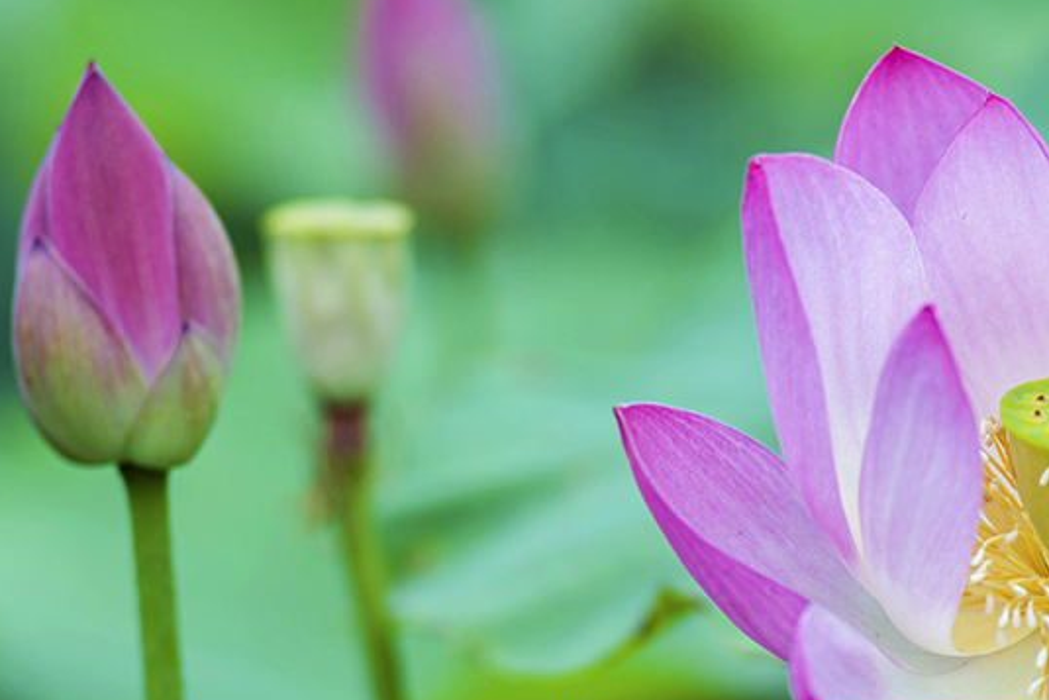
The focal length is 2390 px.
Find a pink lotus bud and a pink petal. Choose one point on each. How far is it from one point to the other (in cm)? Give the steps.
Pink lotus bud: at (120, 295), depth ≈ 47.9 cm
Pink petal: at (826, 316), depth ≈ 44.7 cm
Offset in the image plane ≈ 14.0 cm
Depth offset = 47.9 − 44.7 = 3.2 cm
Straight-line distance = √(offset in the image plane² + depth offset²) = √(14.0² + 3.2²) = 14.4 cm
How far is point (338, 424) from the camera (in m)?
0.650
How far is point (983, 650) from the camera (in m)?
0.462
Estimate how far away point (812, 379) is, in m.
0.437
